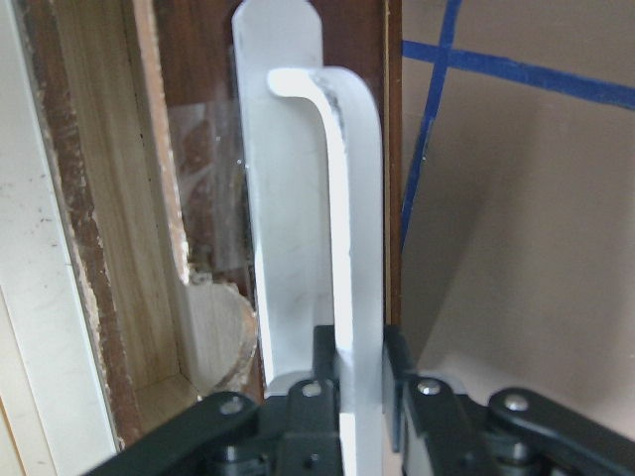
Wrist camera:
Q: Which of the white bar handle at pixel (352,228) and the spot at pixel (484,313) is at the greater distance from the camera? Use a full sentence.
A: Checking the white bar handle at pixel (352,228) against the spot at pixel (484,313), the farther from the camera turns out to be the spot at pixel (484,313).
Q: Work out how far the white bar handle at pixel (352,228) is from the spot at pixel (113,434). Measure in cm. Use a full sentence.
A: The estimated distance from the spot at pixel (113,434) to the white bar handle at pixel (352,228) is 17.6 cm.
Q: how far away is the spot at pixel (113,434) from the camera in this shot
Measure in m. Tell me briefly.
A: The spot at pixel (113,434) sits 0.223 m from the camera.
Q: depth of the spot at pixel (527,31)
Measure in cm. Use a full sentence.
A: The range from the camera to the spot at pixel (527,31) is 23.0 cm.
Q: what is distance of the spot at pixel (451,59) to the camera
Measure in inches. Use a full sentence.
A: The camera sees the spot at pixel (451,59) at a depth of 10.4 in.
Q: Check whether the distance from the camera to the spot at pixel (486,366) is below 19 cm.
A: no
